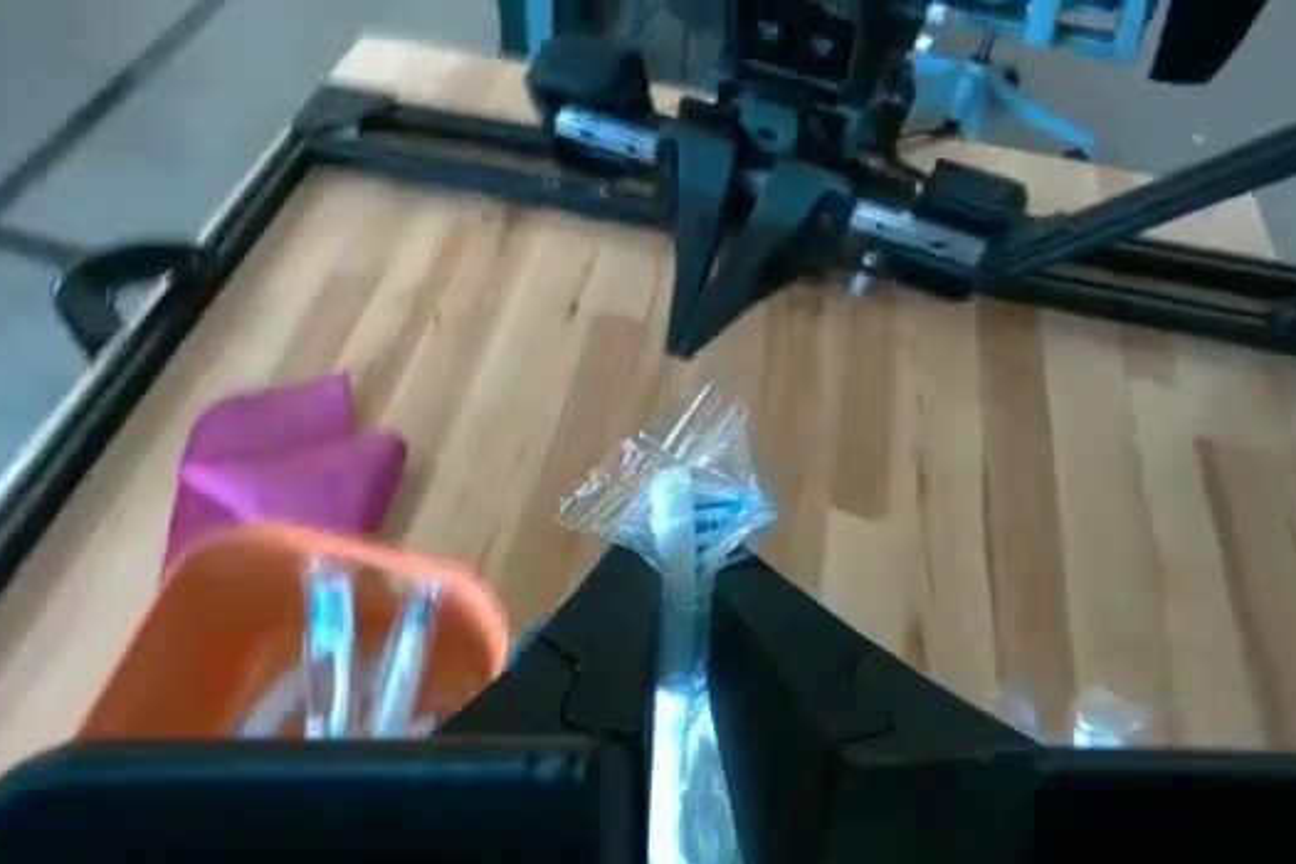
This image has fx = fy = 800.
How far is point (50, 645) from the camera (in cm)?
39.7
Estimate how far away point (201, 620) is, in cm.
34.4
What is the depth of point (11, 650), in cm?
39.3
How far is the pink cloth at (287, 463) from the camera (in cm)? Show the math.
True size ≈ 12.0 cm
Endpoints: (178, 481), (402, 445)
Size in pixels = √((402 - 178)² + (481 - 445)²) = 227 px
Distance = focal length × true size / size in pixels = 800 × 12.0 / 227 = 42.3 cm
